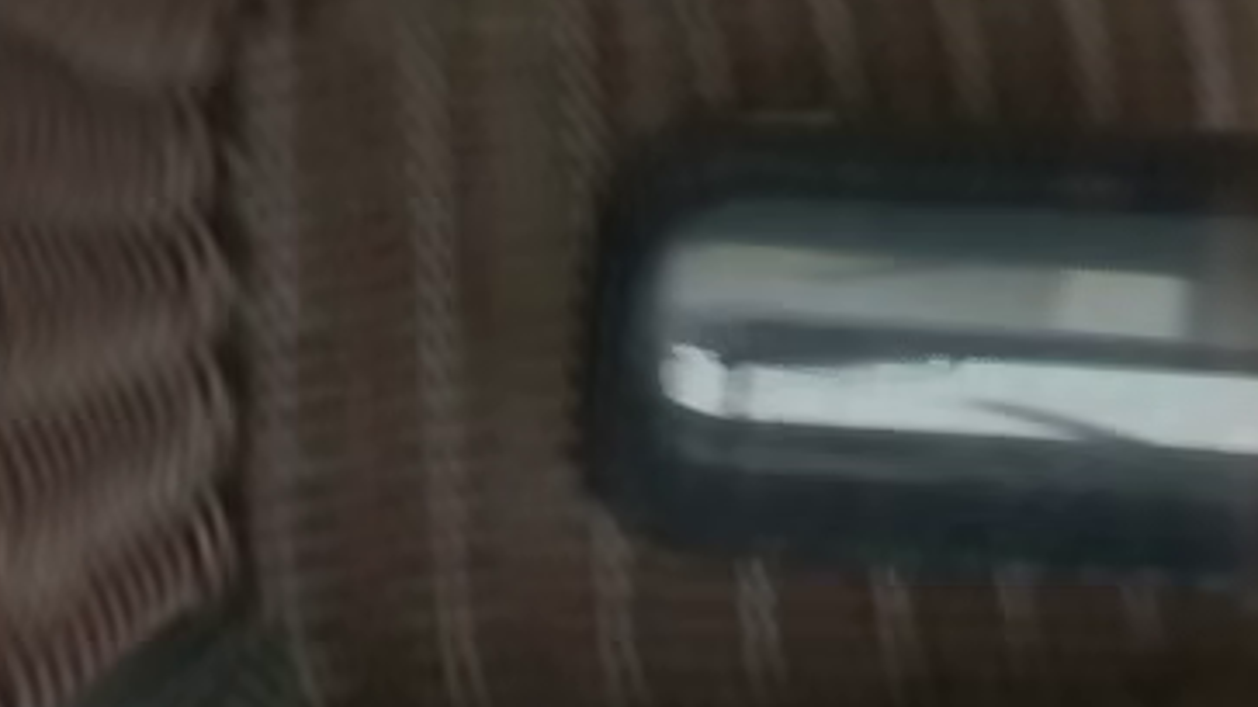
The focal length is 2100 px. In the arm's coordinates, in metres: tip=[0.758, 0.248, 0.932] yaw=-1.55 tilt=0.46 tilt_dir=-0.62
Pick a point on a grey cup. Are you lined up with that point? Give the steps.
Grey cup: at (982, 369)
Where the gripper would land: (543, 302)
Offset right in the picture: about 0.057 m
Offset up in the picture: about -0.007 m
Picture right, in the arm's axes = (cos(yaw), sin(yaw)) = (cos(-1.55), sin(-1.55)) = (0.021, -1.000)
Picture up, in the arm's axes = (-sin(yaw), cos(yaw)) = (1.000, 0.021)
Move = offset right * picture right + offset up * picture up = 0.057 * (0.021, -1.000) + (-0.007) * (1.000, 0.021) = (-0.006, -0.057) m
Goal = tip + move = (0.758, 0.248) + (-0.006, -0.057) = (0.752, 0.191) m
Distance to move = sqrt((-0.006)^2 + (-0.057)^2) = 0.057 m
Lined up (within 0.02 m)? 0.057 >= 0.02, so no
